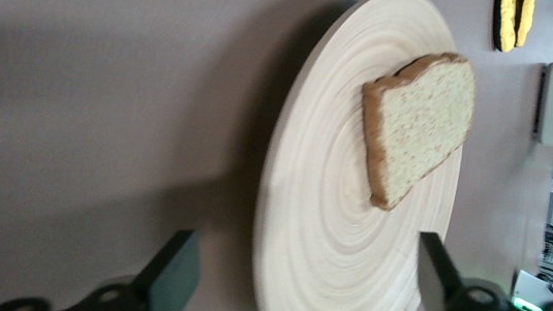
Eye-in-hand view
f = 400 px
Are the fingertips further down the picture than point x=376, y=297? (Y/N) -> N
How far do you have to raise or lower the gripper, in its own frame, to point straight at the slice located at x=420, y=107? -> up 44 millimeters
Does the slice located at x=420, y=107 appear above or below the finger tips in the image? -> above
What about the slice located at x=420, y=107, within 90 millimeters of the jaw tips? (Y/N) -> N
